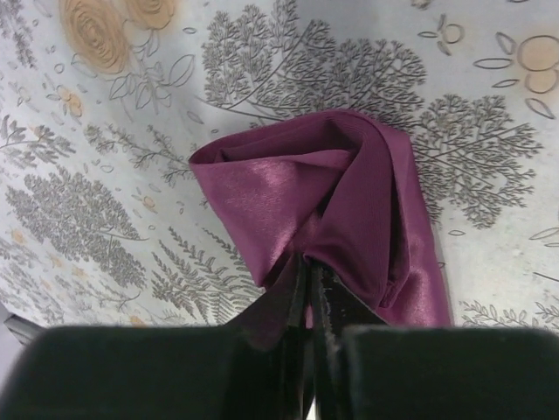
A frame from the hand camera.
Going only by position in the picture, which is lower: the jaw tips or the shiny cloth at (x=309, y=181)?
The jaw tips
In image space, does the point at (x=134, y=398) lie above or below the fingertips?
Below
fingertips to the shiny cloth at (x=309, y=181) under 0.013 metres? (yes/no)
No
